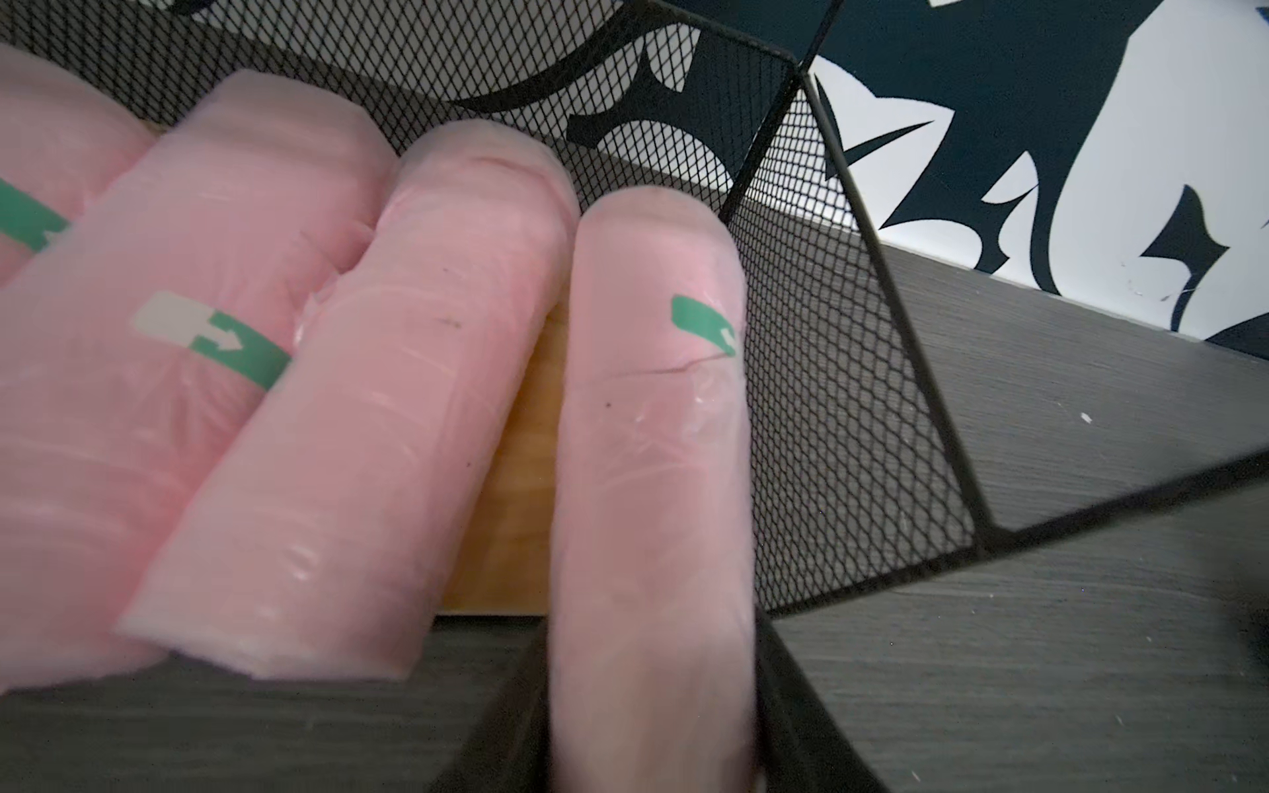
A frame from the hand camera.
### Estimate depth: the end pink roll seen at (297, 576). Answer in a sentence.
Looking through the camera, the end pink roll seen at (297, 576) is about 7.5 cm away.

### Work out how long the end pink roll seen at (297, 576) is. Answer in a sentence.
At its longest, the end pink roll seen at (297, 576) measures roughly 13.3 cm.

